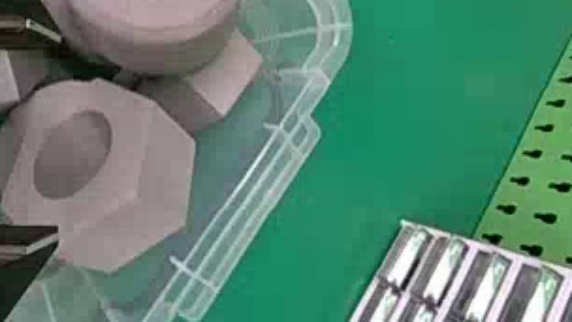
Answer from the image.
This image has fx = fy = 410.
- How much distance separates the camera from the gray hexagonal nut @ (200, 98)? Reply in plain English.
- Maybe 10.2 inches.
